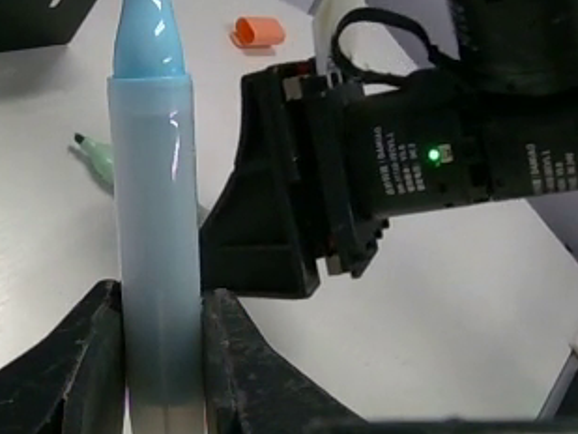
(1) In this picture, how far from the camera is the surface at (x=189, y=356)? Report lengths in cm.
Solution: 10.2 cm
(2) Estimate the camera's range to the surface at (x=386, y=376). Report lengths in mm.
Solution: 461 mm
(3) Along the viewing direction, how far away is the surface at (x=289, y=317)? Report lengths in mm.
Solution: 434 mm
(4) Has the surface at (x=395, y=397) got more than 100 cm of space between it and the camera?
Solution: no
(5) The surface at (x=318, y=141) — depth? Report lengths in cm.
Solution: 31.2 cm
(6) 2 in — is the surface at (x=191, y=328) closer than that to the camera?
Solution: no
